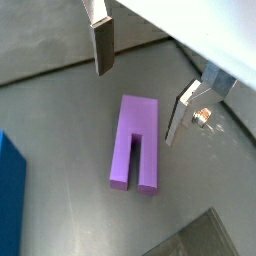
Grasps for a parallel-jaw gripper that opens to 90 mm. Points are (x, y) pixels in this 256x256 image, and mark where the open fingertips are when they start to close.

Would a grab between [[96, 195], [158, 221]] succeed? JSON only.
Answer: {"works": false, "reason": "misses"}

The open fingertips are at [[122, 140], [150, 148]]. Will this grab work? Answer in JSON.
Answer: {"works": false, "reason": "too_narrow"}

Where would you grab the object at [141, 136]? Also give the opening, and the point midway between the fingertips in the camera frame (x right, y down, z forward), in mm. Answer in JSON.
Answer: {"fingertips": [[109, 138], [163, 147]], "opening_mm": 74, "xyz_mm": [15, 14, 212]}

